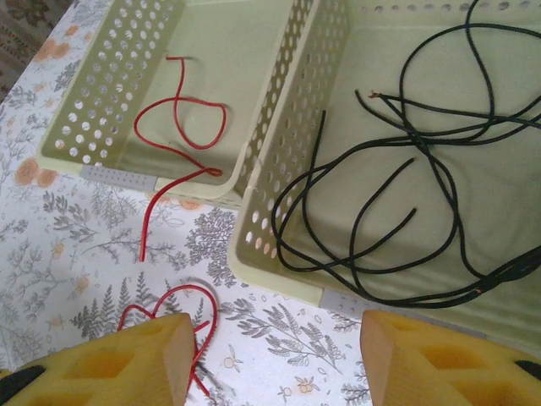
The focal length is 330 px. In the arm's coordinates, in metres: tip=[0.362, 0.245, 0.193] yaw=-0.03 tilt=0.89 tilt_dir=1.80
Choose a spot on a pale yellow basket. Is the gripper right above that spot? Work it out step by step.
Pale yellow basket: pixel (356, 46)
Spot straight below the gripper: (344, 338)
Offset right in the picture ≈ 0.041 m
Offset up in the picture ≈ 0.271 m
Picture right, in the arm's axes = (cos(yaw), sin(yaw)) = (cos(-0.03), sin(-0.03)) = (1.000, -0.030)
Picture up, in the arm's axes = (-sin(yaw), cos(yaw)) = (0.030, 1.000)
Move = offset right × picture right + offset up × picture up = 0.041 × (1.000, -0.030) + 0.271 × (0.030, 1.000) = (0.049, 0.270) m
Goal = tip + move = (0.362, 0.245) + (0.049, 0.270) = (0.411, 0.515) m
Length of the move = √(0.049² + 0.270²) = 0.274 m
Lined up (within 0.02 m)? 0.274 ≥ 0.02, so no
